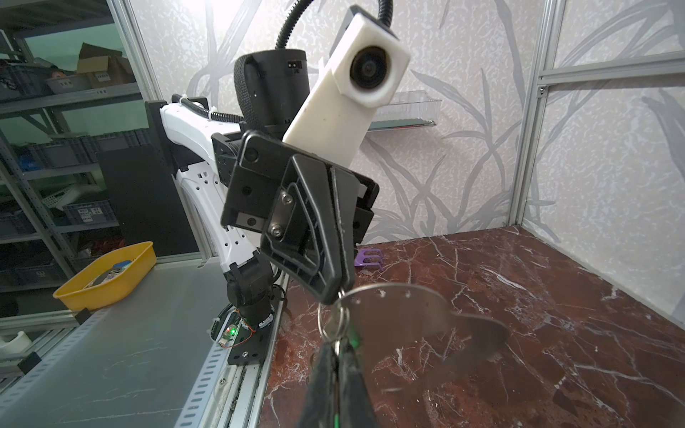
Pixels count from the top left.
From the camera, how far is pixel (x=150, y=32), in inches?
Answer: 23.6 inches.
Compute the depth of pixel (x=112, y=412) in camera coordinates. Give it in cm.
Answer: 39.8 centimeters.
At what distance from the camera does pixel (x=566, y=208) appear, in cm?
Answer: 62.8 centimeters.
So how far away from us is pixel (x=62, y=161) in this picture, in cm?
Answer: 184.8 centimeters.
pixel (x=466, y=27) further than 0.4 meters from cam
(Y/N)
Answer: Y.
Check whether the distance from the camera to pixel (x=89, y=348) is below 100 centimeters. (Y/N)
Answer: Y.
